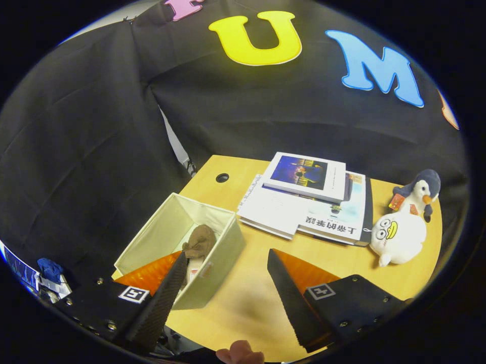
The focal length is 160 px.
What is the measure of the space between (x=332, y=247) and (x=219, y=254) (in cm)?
30.0

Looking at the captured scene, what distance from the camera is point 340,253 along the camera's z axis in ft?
1.106

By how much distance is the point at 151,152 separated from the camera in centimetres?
77.0

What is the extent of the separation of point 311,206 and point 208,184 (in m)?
0.416

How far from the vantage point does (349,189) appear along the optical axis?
39.3cm

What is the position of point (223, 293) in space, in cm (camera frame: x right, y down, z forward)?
(-4.0, 32.3, 31.6)

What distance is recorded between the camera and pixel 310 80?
1.279 ft

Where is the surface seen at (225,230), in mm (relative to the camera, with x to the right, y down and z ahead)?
(-33, 106, 294)

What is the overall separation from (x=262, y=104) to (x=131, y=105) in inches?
24.24

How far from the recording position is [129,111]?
57.4cm

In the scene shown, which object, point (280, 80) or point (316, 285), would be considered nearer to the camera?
point (316, 285)

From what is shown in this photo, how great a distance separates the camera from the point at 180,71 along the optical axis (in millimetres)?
500

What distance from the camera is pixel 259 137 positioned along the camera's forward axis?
65.4cm

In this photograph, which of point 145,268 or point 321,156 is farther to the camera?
point 321,156

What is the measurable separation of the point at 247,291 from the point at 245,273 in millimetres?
61

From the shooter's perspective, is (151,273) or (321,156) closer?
(151,273)

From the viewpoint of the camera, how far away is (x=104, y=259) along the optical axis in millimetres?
586
